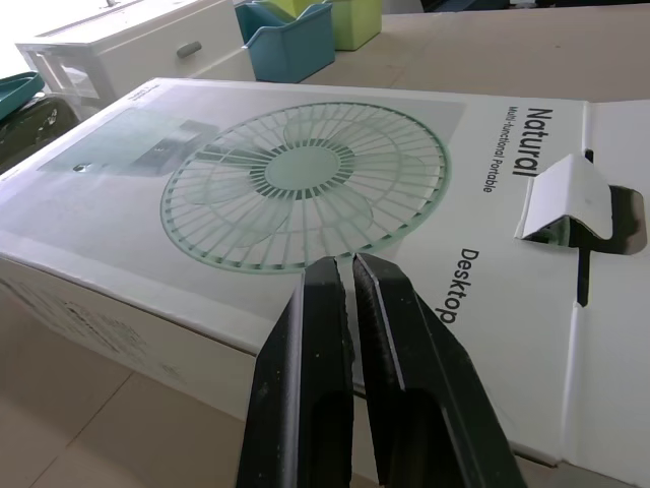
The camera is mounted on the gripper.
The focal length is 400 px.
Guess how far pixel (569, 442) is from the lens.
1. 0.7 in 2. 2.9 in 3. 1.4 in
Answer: 2
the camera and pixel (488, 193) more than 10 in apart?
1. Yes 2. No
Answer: 2
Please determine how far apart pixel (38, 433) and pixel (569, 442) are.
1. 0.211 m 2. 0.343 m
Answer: 1
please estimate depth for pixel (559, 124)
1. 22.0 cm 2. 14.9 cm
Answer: 2
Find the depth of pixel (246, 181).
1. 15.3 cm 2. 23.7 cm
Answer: 1
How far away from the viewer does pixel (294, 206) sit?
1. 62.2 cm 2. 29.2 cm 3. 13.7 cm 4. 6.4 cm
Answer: 3
